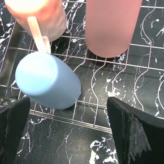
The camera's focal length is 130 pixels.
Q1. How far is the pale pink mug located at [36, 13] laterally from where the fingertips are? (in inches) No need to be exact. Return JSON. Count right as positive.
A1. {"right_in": -2}

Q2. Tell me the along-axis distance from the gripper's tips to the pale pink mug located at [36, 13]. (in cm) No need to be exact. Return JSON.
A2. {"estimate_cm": 12}

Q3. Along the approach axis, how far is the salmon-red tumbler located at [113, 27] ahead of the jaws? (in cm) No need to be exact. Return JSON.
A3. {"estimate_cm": 9}

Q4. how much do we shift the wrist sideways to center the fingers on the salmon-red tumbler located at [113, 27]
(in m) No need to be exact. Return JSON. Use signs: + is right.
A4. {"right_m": 0.06}

